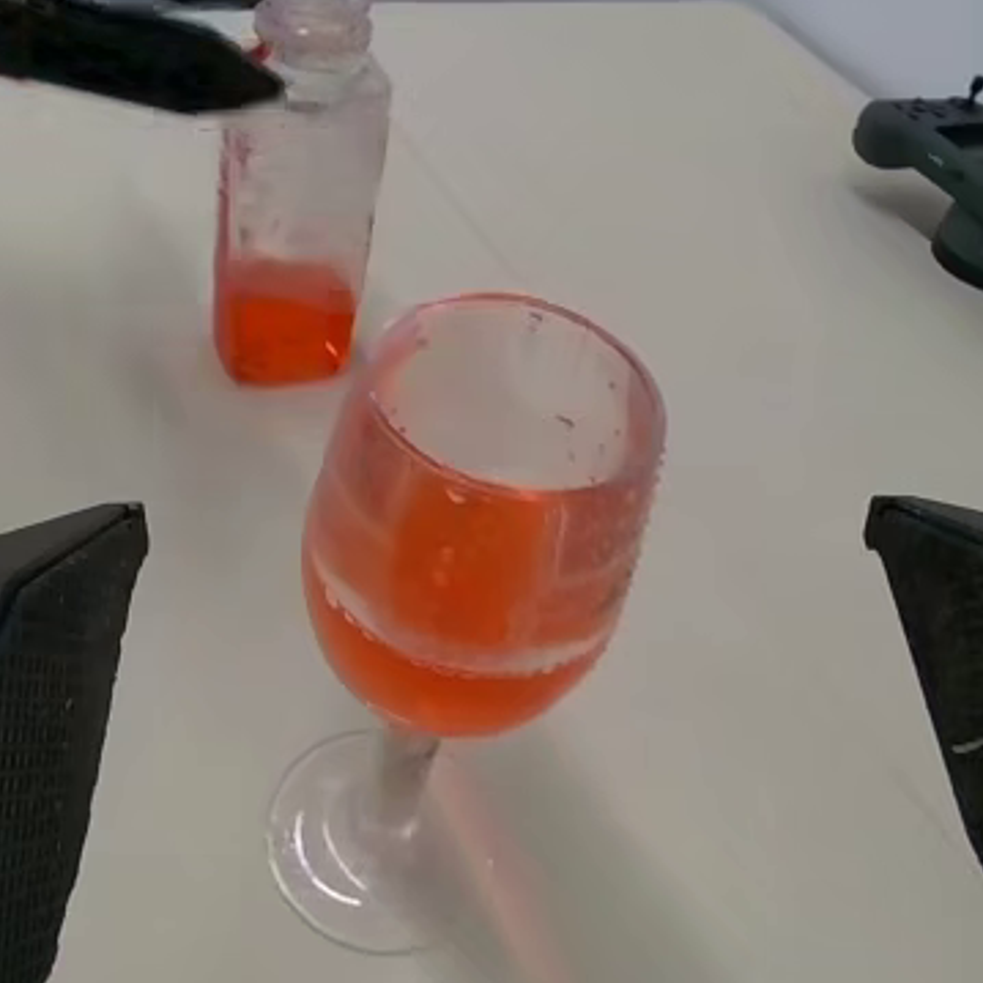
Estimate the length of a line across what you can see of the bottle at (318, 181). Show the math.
Physical size ≈ 5.7 cm
Opposite edges: (222, 165), (376, 191)
Size in the image = sqrt((376 - 222)^2 + (191 - 165)^2) = 156 px
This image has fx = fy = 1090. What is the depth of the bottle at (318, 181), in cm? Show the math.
Distance = focal length * physical size / size in the image = 1090 * 5.7 / 156 = 39.8 cm
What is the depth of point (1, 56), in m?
0.310
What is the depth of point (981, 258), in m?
0.591
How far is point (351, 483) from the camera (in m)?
0.199
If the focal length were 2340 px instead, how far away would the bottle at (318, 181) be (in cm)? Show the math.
Distance = focal length * physical size / size in the image = 2340 * 5.7 / 156 = 85.5 cm
